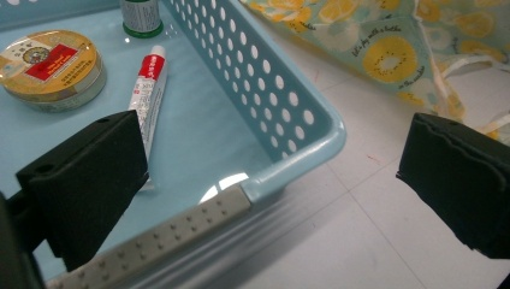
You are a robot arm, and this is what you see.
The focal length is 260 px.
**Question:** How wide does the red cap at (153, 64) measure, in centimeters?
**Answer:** Around 1.6 centimeters.

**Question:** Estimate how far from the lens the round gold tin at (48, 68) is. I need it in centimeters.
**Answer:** Around 19.9 centimeters.

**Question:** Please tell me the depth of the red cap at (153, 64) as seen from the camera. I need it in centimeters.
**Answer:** Around 21.6 centimeters.

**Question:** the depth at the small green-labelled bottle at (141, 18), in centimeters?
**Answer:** Around 24.4 centimeters.

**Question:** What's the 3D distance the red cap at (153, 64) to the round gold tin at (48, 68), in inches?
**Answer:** Around 3.0 inches.

